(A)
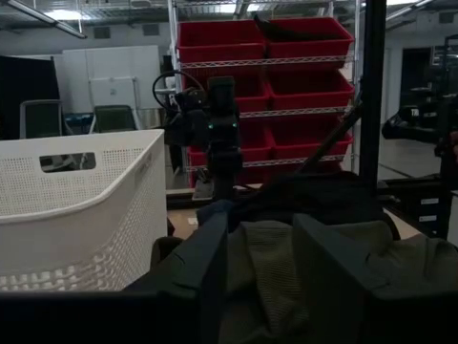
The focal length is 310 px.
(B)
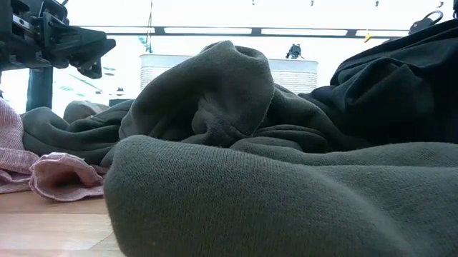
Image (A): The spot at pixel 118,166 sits 45.9 centimeters from the camera.
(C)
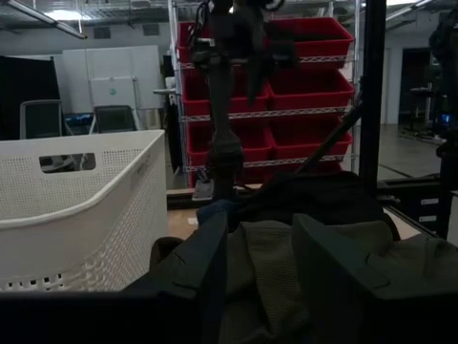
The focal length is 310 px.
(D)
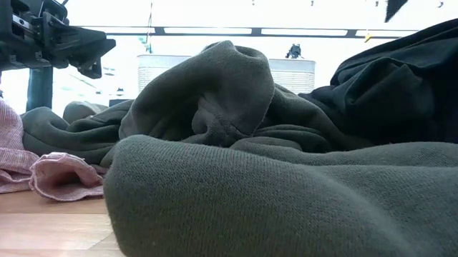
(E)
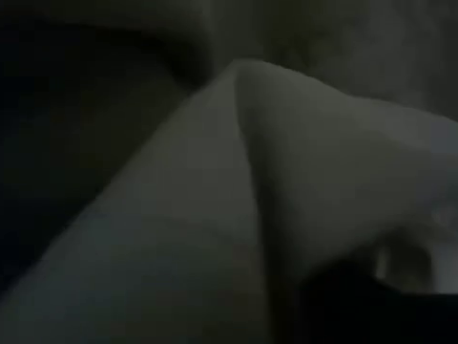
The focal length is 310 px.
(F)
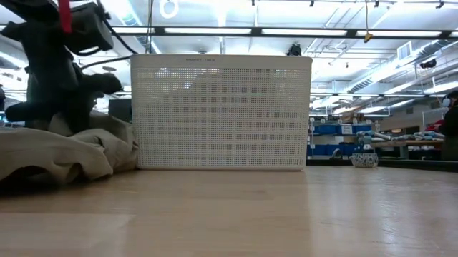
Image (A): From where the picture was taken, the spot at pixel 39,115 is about 250.6 centimeters away.
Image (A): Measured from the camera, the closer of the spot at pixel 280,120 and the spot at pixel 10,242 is the spot at pixel 10,242.
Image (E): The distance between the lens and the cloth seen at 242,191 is 9.1 centimeters.
